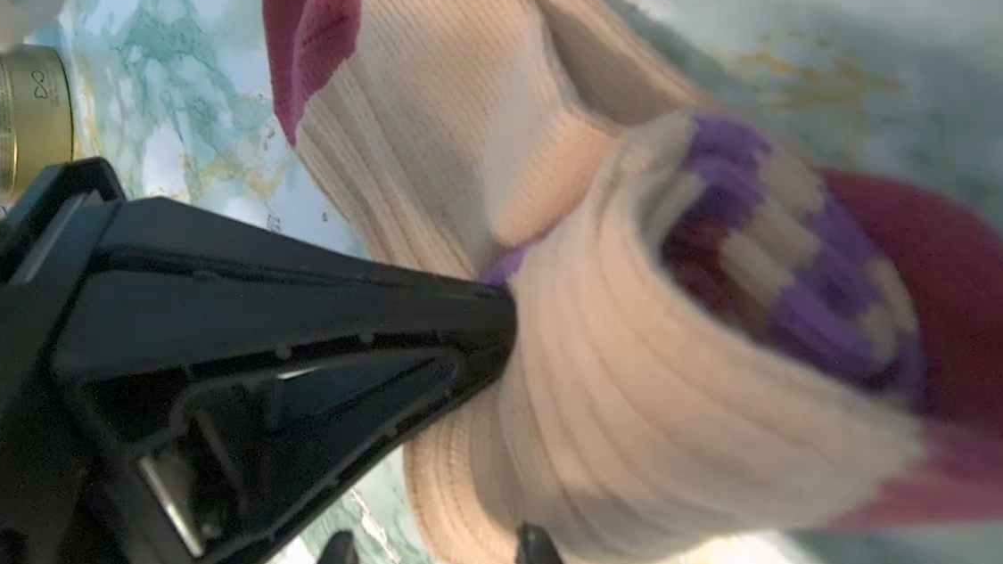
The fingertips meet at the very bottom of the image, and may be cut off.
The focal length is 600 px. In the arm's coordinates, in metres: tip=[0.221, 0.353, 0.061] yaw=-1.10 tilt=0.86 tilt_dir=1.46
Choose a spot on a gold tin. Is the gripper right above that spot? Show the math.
Gold tin: pixel (37, 77)
Spot straight below the gripper: (503, 512)
Offset right in the image ≈ -0.373 m
Offset up in the image ≈ 0.126 m
Image right, in the arm's axes = (cos(yaw), sin(yaw)) = (cos(-1.10), sin(-1.10)) = (0.454, -0.891)
Image up, in the arm's axes = (-sin(yaw), cos(yaw)) = (0.891, 0.454)
Move = offset right × image right + offset up × image up = -0.373 × (0.454, -0.891) + 0.126 × (0.891, 0.454) = (-0.057, 0.390) m
Target = tip + move = (0.221, 0.353) + (-0.057, 0.390) = (0.164, 0.743) m
Distance to move = √((-0.057)² + 0.390²) = 0.394 m
Lined up (within 0.02 m)? 0.394 ≥ 0.02, so no
